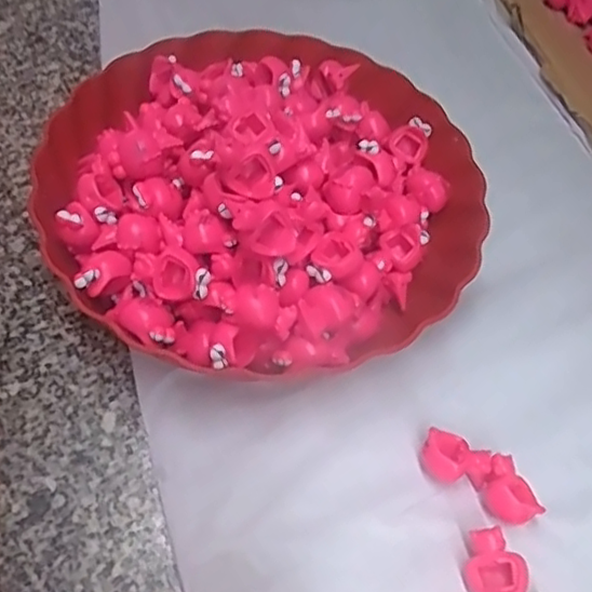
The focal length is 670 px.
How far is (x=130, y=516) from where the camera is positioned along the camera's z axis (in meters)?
0.314

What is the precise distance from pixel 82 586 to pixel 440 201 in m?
0.275

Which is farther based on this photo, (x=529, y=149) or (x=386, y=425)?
(x=529, y=149)

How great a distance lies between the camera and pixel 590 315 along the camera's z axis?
39.5 cm

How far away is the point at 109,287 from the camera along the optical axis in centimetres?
32.8

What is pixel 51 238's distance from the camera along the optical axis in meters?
0.336

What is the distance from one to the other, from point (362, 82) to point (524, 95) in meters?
0.150

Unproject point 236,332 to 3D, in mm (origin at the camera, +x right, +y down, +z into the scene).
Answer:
(-28, 17, 309)

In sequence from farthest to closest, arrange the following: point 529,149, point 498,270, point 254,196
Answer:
1. point 529,149
2. point 498,270
3. point 254,196

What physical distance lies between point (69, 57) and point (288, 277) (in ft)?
0.899

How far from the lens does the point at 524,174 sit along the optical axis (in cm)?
45.9

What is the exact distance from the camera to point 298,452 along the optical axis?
32.7cm

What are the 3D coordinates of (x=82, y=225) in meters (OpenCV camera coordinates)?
(-0.109, -0.036, 0.338)

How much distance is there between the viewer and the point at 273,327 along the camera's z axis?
0.315 m

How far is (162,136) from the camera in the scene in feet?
1.165

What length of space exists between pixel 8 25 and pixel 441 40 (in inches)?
12.91

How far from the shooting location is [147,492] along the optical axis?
0.321m

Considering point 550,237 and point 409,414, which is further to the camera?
point 550,237

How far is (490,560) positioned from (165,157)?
9.98 inches

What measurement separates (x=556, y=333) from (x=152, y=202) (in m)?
0.237

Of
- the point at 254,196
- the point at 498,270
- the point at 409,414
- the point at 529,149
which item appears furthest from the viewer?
the point at 529,149

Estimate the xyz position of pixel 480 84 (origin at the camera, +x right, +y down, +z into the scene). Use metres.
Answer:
(0.139, -0.160, 0.507)
